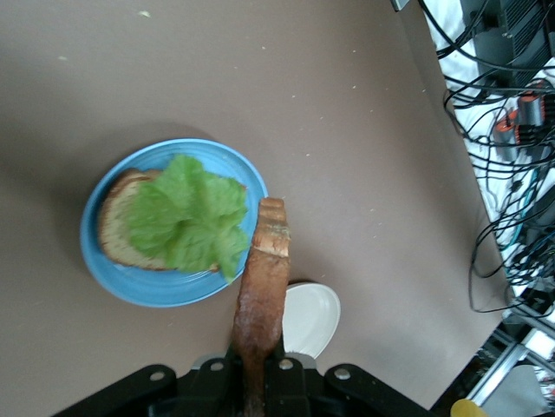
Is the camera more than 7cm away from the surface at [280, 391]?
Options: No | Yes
Yes
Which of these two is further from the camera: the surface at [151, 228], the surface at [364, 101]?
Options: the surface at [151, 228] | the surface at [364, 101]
the surface at [364, 101]
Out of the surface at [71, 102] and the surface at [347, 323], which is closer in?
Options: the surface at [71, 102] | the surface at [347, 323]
the surface at [71, 102]
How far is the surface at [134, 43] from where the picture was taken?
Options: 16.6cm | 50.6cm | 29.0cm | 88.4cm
29.0cm
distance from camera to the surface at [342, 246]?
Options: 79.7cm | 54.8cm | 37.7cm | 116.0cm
54.8cm
